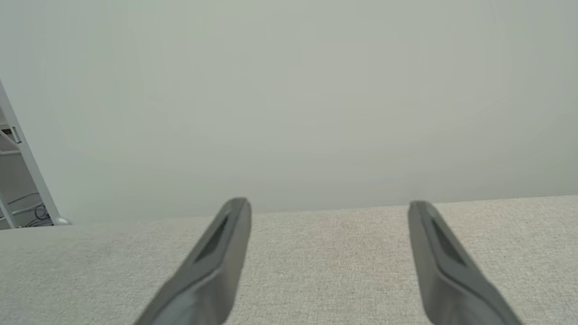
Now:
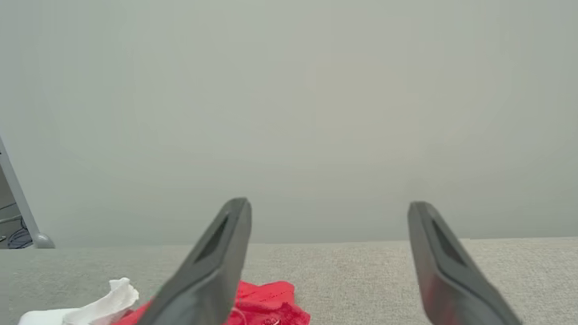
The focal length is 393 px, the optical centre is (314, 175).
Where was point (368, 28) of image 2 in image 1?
[363, 12]
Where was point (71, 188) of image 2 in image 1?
[89, 173]
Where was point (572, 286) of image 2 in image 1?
[549, 235]
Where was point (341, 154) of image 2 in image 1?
[342, 132]
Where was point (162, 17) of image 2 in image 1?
[170, 8]
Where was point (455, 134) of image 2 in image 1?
[448, 109]
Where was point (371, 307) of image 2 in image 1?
[371, 257]
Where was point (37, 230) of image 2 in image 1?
[57, 214]
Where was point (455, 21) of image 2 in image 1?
[445, 3]
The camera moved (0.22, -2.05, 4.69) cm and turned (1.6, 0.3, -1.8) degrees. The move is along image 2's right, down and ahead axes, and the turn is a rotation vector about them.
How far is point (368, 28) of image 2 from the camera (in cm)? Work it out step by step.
In image 1: (363, 12)
Lens distortion: small
Without the rotation = (363, 12) rotated by (-1.6, -0.3, 1.8) degrees = (365, 26)
Disparity in x = 365 - 368 = -3 px, too small to triangulate
Depth by eye ≈ 55.5 cm
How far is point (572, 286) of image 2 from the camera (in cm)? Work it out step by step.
In image 1: (549, 235)
Lens distortion: small
Without the rotation = (549, 235) rotated by (-1.6, -0.3, 1.8) degrees = (545, 253)
Disparity in y = 253 - 286 = -33 px
Pixels from centre = 253 - 175 = 78 px
Depth = (focal length × move down - pixels from centre × move ahead) / disparity = (393 × (-2.05) - 78 × 4.69) / (-33) = (-805.65 - 365.82) / (-33) = -1171.47 / (-33) = 35.5 cm
